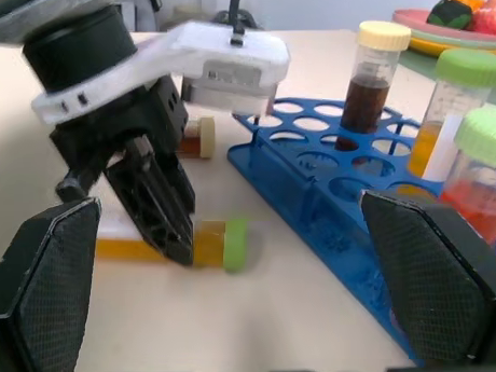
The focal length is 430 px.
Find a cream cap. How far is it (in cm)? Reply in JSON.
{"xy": [207, 138], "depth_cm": 34.8}
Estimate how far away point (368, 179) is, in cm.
25.9
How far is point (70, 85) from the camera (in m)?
0.188
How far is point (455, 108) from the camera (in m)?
0.234
